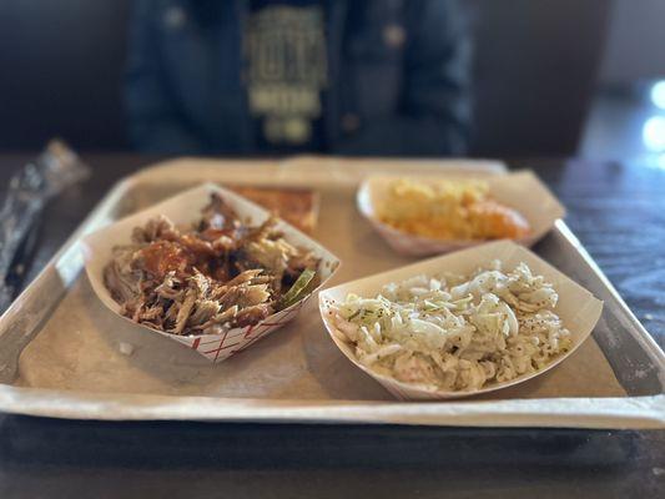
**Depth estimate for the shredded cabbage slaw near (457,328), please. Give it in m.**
0.409 m

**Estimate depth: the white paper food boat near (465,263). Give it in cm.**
47.7 cm

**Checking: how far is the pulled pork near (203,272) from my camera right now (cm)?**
46.5 cm

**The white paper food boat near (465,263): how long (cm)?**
14.9 cm

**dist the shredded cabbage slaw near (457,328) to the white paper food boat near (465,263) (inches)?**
3.0 in

